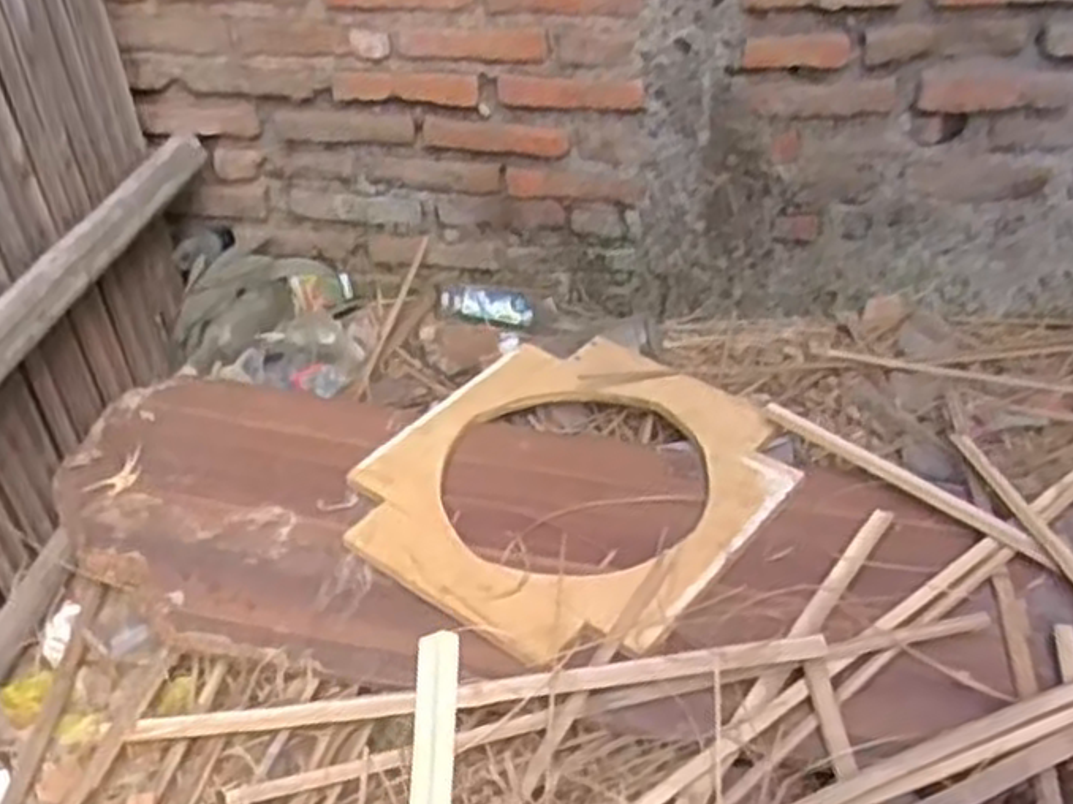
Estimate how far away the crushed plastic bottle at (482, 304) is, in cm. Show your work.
Edge pixels: (440, 296), (535, 313)
Actual span ≈ 15.1 cm
Span in pixels = √((535 − 440)² + (313 − 296)²) = 97 px
Focal length ≈ 1080 px
Distance from the camera = focal length × actual span ÷ span in pixels = 1080 × 15.1 ÷ 97 = 168.1 cm
